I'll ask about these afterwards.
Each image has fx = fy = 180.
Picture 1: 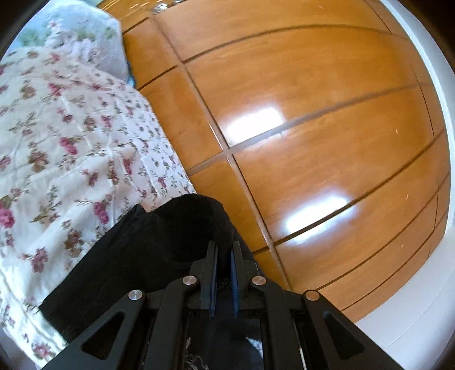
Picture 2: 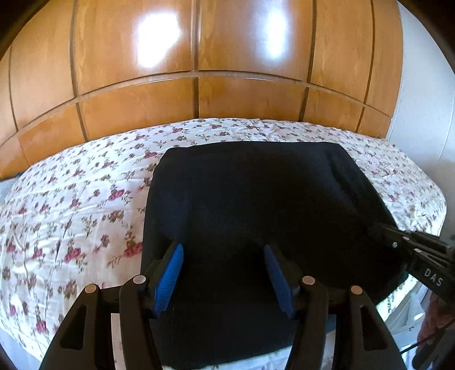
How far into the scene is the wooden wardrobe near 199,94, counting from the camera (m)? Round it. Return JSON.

{"answer_m": 0.45}

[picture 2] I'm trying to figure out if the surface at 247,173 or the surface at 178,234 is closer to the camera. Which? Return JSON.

{"answer": "surface at 178,234"}

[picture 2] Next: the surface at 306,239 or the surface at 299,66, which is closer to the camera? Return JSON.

{"answer": "surface at 306,239"}

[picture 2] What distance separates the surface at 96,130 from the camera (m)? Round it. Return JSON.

{"answer_m": 0.43}

